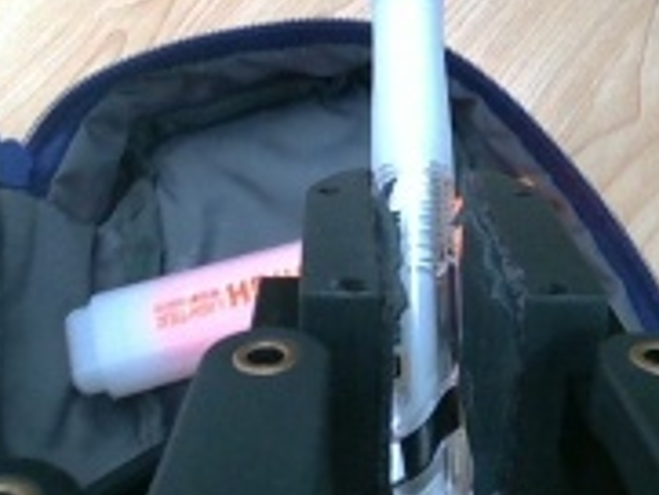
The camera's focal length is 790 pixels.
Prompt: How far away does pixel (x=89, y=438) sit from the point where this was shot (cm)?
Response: Somewhere near 19.1 cm.

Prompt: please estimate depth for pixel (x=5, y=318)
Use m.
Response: Roughly 0.182 m from the viewpoint.

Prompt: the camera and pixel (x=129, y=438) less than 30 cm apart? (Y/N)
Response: Y

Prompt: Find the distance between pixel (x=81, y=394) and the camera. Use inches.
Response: 7.6 in from the camera.

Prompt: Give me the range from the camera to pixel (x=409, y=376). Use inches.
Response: The camera is 3.8 in from pixel (x=409, y=376).

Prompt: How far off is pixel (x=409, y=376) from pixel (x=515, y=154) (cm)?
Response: Roughly 12.4 cm.

